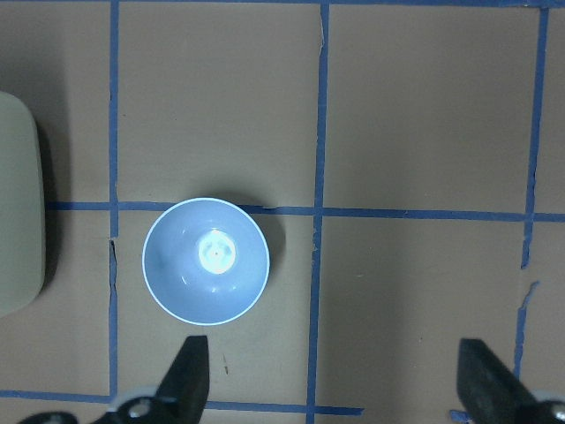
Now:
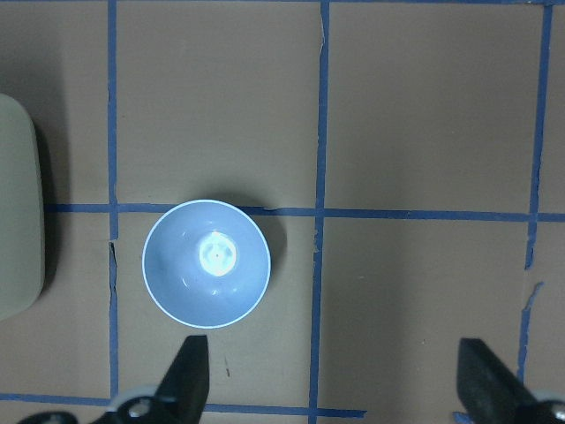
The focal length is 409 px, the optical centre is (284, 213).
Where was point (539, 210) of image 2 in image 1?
[535, 210]
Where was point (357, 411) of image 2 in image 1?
[355, 408]
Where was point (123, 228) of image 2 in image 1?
[123, 226]
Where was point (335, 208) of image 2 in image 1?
[333, 207]
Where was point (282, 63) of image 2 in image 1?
[281, 63]
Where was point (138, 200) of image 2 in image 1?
[138, 198]
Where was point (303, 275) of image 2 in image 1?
[301, 273]
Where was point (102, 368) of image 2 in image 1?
[102, 366]
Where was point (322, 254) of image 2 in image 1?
[321, 253]
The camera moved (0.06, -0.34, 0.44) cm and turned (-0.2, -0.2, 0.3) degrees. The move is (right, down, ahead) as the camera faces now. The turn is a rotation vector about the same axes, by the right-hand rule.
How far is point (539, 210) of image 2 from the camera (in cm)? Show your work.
Match in image 1: (535, 210)
Lens distortion: small
Without the rotation = (535, 210) rotated by (0.2, 0.2, -0.3) degrees = (537, 207)
Parallax in y = 207 - 210 = -3 px, too small to triangulate
Depth by eye ≈ 46.4 cm
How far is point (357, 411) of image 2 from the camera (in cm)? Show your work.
Match in image 1: (355, 408)
Lens distortion: small
Without the rotation = (355, 408) rotated by (0.2, 0.2, -0.3) degrees = (357, 406)
Parallax in y = 406 - 411 = -5 px, too small to triangulate
Depth by eye ≈ 49.2 cm
